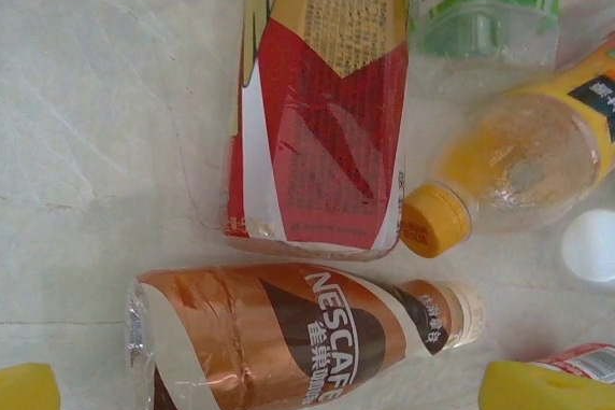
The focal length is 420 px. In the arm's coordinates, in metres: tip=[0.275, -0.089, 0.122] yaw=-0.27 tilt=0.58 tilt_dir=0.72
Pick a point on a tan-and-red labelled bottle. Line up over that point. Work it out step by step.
Tan-and-red labelled bottle: pixel (233, 344)
Spot straight below the gripper: (221, 340)
Offset right in the image ≈ 0.005 m
Offset up in the image ≈ -0.002 m
Image right, in the arm's axes = (cos(yaw), sin(yaw)) = (cos(-0.27), sin(-0.27)) = (0.964, -0.267)
Image up, in the arm's axes = (-sin(yaw), cos(yaw)) = (0.267, 0.964)
Move = offset right × image right + offset up × image up = 0.005 × (0.964, -0.267) + (-0.002) × (0.267, 0.964) = (0.004, -0.003) m
Target = tip + move = (0.275, -0.089) + (0.004, -0.003) = (0.279, -0.092) m
Distance to move = √(0.004² + (-0.003)²) = 0.005 m
Lined up before the move (within 0.02 m)? 0.005 < 0.02, so yes
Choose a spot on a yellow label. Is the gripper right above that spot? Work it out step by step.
Yellow label: pixel (585, 88)
Spot straight below the gripper: (221, 340)
Offset right in the image ≈ 0.170 m
Offset up in the image ≈ 0.099 m
Image right, in the arm's axes = (cos(yaw), sin(yaw)) = (cos(-0.27), sin(-0.27)) = (0.964, -0.267)
Image up, in the arm's axes = (-sin(yaw), cos(yaw)) = (0.267, 0.964)
Move = offset right × image right + offset up × image up = 0.170 × (0.964, -0.267) + 0.099 × (0.267, 0.964) = (0.190, 0.050) m
Target = tip + move = (0.275, -0.089) + (0.190, 0.050) = (0.465, -0.039) m
Distance to move = √(0.190² + 0.050²) = 0.196 m
Lined up (within 0.02 m)? 0.196 ≥ 0.02, so no
